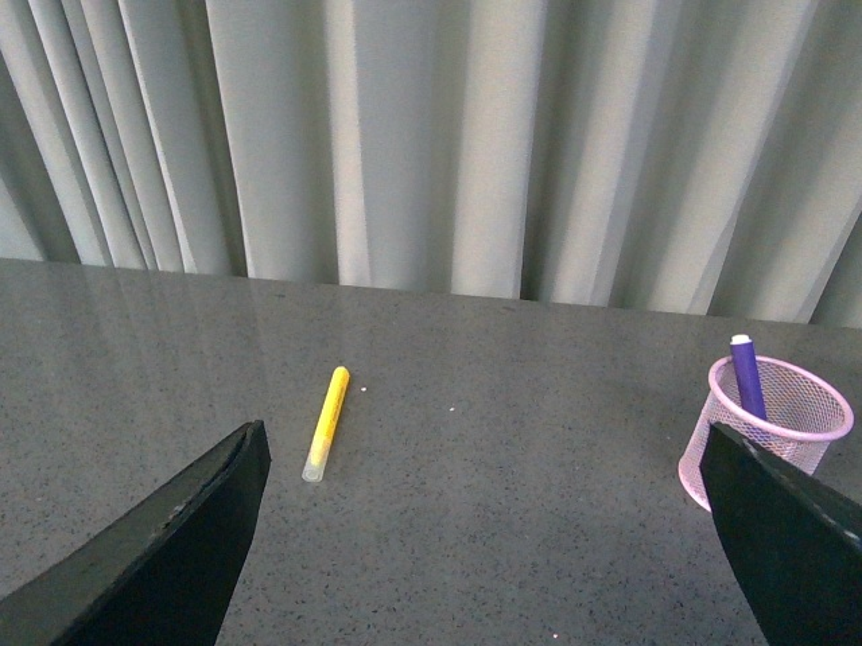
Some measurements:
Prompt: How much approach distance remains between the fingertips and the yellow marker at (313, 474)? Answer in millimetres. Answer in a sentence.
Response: The remaining forward travel before the fingers are even with the yellow marker at (313, 474) is 225mm.

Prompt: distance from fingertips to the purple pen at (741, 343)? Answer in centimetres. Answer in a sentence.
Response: Right now, the purple pen at (741, 343) is 36.2cm from the gripper tips.

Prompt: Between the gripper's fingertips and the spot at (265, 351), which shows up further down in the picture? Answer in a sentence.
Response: In the picture, the gripper's fingertips appear further down.

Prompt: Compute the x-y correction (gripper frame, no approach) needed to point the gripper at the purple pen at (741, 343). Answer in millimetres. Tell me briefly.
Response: You'd move 218mm to the right and 134mm down.

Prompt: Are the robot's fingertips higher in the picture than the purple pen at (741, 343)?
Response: No.

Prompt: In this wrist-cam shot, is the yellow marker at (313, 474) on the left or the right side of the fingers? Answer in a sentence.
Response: Relative to the gripper, the yellow marker at (313, 474) is on the left.

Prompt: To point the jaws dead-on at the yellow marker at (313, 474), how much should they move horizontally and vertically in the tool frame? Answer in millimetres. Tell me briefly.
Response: Shift 99mm to the left and 233mm down.

